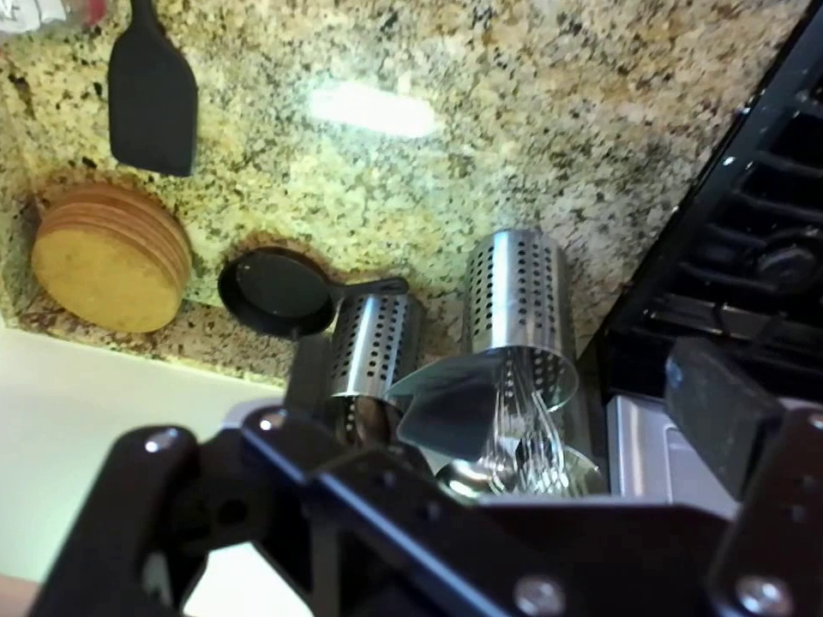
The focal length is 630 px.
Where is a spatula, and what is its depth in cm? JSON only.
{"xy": [151, 78], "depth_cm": 64.4}
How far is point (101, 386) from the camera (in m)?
0.801
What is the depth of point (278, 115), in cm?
66.3
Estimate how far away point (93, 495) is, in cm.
9.3
